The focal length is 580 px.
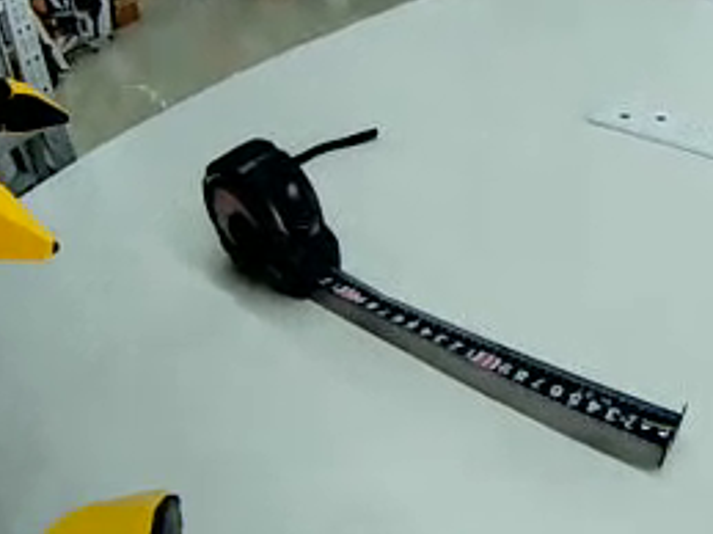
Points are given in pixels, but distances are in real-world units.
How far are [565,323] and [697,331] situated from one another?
7.6cm

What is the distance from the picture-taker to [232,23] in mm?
3755

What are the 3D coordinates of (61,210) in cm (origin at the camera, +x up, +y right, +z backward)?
(4.9, -29.8, -52.8)

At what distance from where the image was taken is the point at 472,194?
1.383 feet

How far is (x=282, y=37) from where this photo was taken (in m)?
3.240

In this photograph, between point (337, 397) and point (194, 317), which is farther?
point (194, 317)

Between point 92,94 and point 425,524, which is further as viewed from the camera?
point 92,94

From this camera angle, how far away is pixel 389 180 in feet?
1.497

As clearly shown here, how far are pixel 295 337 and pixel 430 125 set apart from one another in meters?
0.268

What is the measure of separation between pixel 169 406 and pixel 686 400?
0.279 m

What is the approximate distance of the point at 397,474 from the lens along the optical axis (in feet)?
0.849

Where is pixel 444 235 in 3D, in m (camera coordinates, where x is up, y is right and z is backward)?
(0.021, 0.059, -0.389)

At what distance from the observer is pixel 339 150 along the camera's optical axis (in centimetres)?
51.0

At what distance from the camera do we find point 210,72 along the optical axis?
2.998 metres

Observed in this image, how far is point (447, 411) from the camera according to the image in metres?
0.281

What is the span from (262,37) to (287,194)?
130.21 inches

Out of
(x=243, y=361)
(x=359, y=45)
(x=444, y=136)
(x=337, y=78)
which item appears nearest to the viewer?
(x=243, y=361)

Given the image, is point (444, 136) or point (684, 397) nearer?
point (684, 397)

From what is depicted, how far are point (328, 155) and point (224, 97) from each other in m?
0.230

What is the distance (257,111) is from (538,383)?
456mm

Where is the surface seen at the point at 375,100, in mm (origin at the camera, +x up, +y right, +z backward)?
(170, 16, -583)

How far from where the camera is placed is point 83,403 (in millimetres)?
330

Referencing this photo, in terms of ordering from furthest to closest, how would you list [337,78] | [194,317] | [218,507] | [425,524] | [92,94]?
[92,94] > [337,78] > [194,317] > [218,507] > [425,524]
